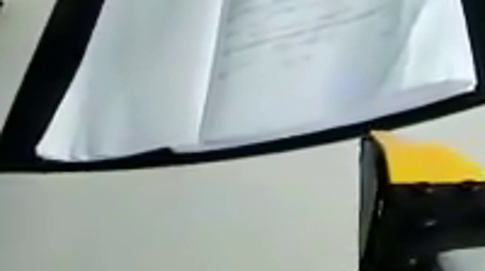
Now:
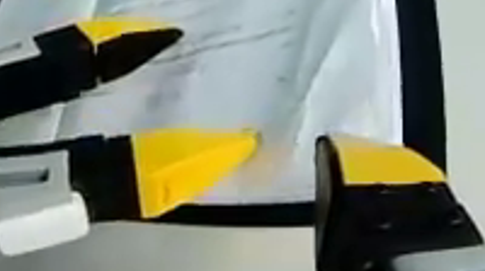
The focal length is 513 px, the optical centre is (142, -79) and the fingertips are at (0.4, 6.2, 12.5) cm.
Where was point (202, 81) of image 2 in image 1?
[325, 47]
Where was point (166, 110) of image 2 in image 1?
[302, 68]
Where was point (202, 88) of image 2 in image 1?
[325, 52]
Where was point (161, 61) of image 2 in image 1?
[291, 38]
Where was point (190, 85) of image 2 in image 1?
[316, 50]
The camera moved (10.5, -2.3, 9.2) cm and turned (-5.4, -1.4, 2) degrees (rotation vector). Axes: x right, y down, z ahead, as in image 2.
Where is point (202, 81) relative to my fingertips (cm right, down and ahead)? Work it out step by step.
In image 1: (325, 47)
Lens distortion: too large to triangulate
Estimated depth ≈ 21.5 cm
Right of the camera ≈ 2.6 cm
Down from the camera ≈ 7.0 cm
From the fingertips = (right, down, depth) - fingertips = (2.6, 7.0, 21.5) - (0.4, 6.2, 12.5) = (2.2, 0.8, 9.0) cm
If I closed now, would that point be between the fingertips? no
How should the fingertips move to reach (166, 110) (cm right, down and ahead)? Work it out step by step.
In image 1: (302, 68)
Lens distortion: too large to triangulate
Estimated depth ≈ 21.9 cm
Right of the camera ≈ 1.1 cm
Down from the camera ≈ 8.5 cm
From the fingertips = (right, down, depth) - fingertips = (1.1, 8.5, 21.9) - (0.4, 6.2, 12.5) = (0.7, 2.3, 9.4) cm
If I closed now, would that point be between the fingertips? no
